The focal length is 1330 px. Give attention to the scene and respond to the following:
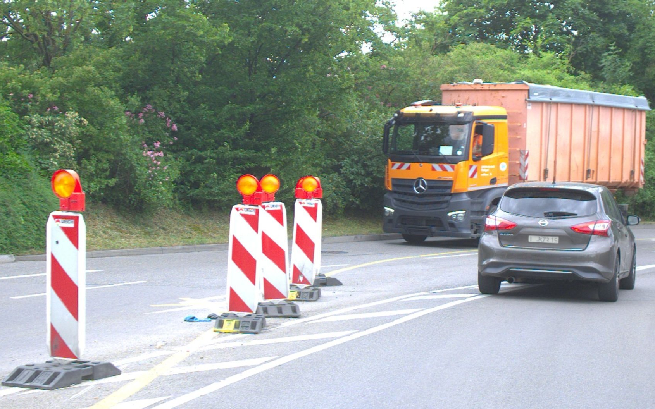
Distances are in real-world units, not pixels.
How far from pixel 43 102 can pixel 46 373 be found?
54.5 ft

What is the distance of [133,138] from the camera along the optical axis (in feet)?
85.7

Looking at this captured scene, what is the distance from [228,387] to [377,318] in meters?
4.90

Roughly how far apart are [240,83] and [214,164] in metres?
2.40

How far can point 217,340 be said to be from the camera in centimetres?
1166

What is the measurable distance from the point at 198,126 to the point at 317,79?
3374 millimetres

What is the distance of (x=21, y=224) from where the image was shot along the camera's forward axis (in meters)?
21.6

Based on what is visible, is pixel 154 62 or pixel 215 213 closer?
pixel 154 62

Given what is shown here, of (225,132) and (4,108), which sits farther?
(225,132)

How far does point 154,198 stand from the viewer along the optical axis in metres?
27.6

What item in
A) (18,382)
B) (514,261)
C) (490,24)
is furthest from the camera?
(490,24)

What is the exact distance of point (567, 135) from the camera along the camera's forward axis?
32301mm

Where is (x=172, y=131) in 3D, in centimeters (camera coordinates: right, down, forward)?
(-337, -158, 2882)

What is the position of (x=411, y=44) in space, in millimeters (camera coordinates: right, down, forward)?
(2797, -5330, 44526)

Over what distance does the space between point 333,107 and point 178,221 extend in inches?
358

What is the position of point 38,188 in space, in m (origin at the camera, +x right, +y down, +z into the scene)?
(-4.93, -0.28, 22.63)

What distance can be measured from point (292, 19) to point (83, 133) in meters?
6.68

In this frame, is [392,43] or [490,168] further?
[392,43]

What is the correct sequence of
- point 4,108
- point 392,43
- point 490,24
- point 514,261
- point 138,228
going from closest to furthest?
point 514,261 → point 4,108 → point 138,228 → point 392,43 → point 490,24

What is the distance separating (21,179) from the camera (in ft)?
74.0

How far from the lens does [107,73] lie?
25.7 metres

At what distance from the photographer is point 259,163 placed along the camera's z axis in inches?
1230

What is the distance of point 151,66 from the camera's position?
1072 inches
